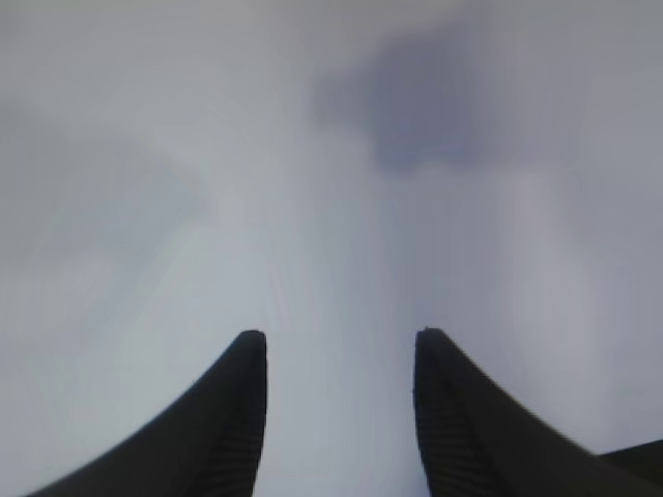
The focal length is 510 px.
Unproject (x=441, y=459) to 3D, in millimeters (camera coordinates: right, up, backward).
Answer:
(21, -43, -97)

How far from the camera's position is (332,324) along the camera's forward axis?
10.87 inches

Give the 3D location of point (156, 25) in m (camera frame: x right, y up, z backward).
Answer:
(-0.088, 0.104, -0.258)

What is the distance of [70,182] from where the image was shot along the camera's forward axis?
0.263 metres

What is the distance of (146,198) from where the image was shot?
26.6cm

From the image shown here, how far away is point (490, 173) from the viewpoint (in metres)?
0.272

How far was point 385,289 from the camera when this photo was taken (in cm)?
27.6

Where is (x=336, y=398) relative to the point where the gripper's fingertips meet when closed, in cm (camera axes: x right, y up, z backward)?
(0.0, -6.0, -15.9)

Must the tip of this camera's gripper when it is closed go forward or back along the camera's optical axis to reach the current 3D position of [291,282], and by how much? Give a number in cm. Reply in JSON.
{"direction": "forward", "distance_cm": 15.2}

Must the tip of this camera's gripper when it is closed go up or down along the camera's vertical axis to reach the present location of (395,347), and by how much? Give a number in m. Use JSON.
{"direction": "down", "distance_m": 0.032}

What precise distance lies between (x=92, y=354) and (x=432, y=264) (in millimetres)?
187

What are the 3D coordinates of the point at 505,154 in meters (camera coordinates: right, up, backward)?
(0.092, 0.041, -0.272)

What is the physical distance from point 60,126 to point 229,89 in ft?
0.286

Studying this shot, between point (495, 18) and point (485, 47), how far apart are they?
0.050ft

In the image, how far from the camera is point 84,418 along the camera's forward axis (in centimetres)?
27.5

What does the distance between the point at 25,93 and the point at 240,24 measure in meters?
0.114

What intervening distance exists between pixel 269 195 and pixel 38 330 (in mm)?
141

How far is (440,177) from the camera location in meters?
0.271

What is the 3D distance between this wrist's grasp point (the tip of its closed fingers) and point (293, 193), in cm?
15.9

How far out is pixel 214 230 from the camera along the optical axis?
0.269 meters

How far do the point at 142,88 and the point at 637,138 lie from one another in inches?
10.27

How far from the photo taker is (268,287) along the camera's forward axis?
27.3cm
